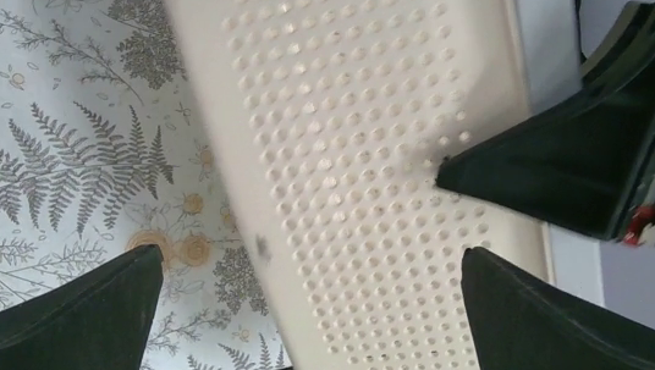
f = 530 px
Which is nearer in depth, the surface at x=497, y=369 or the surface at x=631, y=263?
surface at x=497, y=369
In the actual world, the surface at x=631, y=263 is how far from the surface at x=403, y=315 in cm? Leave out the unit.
66.9
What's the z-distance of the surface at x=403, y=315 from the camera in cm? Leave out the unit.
30.3
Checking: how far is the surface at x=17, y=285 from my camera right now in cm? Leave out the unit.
35.3
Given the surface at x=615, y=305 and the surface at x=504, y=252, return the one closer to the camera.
surface at x=504, y=252
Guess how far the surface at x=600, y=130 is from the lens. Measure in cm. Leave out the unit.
22.6
